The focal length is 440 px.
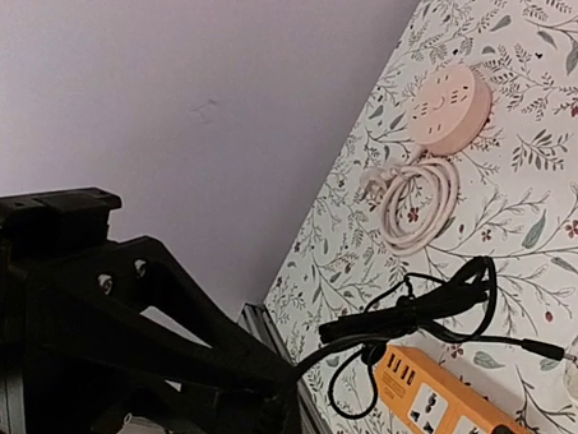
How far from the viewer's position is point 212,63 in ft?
2.005

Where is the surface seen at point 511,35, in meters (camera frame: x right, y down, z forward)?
(0.238, -0.202, 0.404)

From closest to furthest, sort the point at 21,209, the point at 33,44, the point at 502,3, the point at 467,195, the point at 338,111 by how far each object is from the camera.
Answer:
the point at 21,209 < the point at 467,195 < the point at 502,3 < the point at 33,44 < the point at 338,111

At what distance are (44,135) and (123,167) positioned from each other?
0.133 metres

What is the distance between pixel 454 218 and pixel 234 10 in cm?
43.6

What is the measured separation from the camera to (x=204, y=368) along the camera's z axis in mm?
112

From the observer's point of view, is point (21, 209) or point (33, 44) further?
point (33, 44)

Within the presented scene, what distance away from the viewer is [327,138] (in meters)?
0.701

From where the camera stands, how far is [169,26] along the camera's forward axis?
0.574 m

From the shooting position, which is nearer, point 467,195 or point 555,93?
point 555,93

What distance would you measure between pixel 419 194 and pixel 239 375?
0.385 metres

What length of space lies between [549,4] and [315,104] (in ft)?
1.276

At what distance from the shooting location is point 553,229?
0.964 feet

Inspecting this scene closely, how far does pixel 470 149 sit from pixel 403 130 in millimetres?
130

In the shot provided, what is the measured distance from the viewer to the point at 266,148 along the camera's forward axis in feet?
2.221

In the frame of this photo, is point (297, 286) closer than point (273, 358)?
No

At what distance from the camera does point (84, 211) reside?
139mm

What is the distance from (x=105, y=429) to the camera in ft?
0.454

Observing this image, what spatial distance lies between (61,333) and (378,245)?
41.8cm

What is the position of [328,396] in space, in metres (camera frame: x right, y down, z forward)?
(0.043, 0.205, 0.468)

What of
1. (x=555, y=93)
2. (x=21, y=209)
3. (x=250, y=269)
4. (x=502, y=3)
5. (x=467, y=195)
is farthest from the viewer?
(x=250, y=269)

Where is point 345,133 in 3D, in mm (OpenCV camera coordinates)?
(91, -138, 705)

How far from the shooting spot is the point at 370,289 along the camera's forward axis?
475mm
